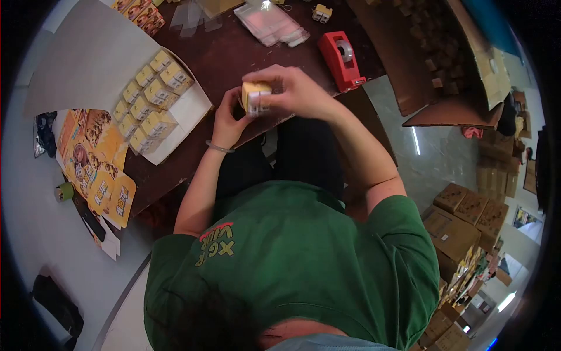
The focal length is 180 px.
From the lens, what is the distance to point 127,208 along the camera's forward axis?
1.335 ft

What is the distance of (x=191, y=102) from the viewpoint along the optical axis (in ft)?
1.237

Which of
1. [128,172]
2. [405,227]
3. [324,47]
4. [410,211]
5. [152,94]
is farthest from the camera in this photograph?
[128,172]

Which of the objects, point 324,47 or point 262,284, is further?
point 324,47

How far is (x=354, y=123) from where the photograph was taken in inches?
10.29

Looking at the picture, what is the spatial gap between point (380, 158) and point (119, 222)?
0.748 metres

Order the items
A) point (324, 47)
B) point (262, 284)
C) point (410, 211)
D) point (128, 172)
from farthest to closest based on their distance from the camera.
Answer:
point (128, 172) > point (324, 47) > point (410, 211) > point (262, 284)

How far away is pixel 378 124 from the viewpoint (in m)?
0.612

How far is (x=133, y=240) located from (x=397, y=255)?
1038mm

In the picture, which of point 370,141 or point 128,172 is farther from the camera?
point 128,172

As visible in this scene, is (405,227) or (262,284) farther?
(405,227)

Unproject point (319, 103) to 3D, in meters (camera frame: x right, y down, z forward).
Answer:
(0.062, -0.098, 0.239)

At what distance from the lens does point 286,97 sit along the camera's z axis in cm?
24.6

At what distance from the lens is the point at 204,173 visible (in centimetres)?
35.6

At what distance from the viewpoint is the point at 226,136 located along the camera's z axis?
1.176ft

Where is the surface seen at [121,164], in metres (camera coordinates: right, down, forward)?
(-0.444, -0.019, 0.374)

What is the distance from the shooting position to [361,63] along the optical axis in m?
0.393

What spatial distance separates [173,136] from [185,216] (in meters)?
0.197

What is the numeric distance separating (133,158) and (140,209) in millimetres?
151

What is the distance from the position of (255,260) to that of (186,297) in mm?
102

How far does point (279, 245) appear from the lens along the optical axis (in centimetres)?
22.0

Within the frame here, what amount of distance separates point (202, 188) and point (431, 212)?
1.701 meters

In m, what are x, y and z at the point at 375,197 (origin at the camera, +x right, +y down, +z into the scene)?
(0.189, 0.049, 0.304)
